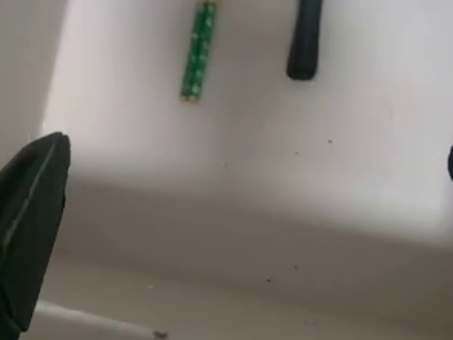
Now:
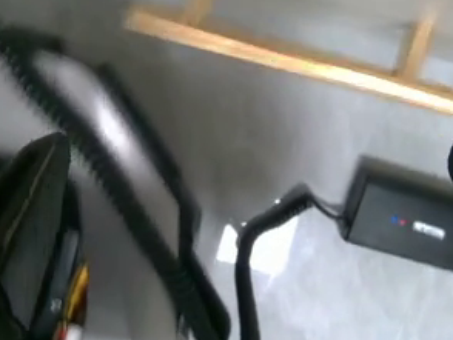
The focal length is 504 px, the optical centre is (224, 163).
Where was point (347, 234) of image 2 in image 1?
out of view
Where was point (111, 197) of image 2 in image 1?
out of view
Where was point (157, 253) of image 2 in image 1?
out of view
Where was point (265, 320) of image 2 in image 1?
out of view
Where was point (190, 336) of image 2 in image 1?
out of view
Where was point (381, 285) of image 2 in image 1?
out of view
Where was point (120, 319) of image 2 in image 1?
out of view
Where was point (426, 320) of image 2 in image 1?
out of view
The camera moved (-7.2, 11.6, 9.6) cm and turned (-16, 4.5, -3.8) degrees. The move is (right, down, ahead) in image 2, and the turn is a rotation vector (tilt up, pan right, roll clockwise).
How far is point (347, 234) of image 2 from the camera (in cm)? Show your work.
In image 1: out of view, so can't triangulate
Estimated depth ≈ 70.0 cm
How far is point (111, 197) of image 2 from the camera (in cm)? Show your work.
In image 1: out of view, so can't triangulate
Estimated depth ≈ 42.4 cm
